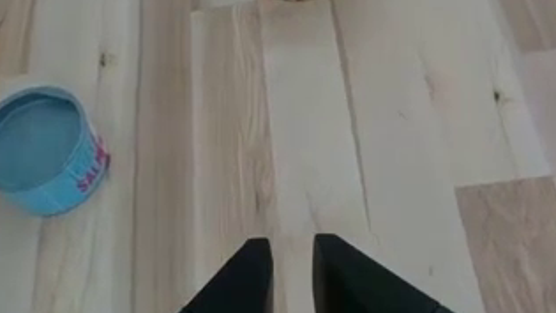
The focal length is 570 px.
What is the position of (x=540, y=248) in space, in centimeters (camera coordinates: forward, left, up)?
(27.4, -12.1, -4.3)

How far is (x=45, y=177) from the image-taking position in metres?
0.293

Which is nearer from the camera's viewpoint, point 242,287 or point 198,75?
point 242,287

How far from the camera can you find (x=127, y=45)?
14.36 inches

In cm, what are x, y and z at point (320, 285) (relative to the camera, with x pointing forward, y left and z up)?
(9.6, -0.7, -2.2)

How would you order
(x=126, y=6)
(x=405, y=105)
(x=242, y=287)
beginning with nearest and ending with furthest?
(x=242, y=287), (x=405, y=105), (x=126, y=6)

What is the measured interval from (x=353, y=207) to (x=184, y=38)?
157 millimetres

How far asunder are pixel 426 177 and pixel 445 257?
43 mm

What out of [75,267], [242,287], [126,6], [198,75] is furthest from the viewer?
[126,6]

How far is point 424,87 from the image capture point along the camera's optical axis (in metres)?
0.324

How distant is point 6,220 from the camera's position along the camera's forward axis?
31.2cm

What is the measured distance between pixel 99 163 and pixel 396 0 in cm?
20.3

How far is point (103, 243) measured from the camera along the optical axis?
0.982 feet

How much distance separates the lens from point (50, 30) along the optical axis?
1.245 ft

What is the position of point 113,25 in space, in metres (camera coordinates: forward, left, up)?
(0.375, 0.110, 0.087)

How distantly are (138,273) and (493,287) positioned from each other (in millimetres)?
171

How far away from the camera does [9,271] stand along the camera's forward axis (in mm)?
297

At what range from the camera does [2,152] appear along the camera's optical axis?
30.3 cm

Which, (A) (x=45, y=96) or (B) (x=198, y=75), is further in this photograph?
(B) (x=198, y=75)

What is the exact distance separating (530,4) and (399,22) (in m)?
0.075

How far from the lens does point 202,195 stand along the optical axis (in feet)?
1.006

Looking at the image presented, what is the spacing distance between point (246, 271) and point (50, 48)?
33.3cm

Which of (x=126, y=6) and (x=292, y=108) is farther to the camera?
(x=126, y=6)
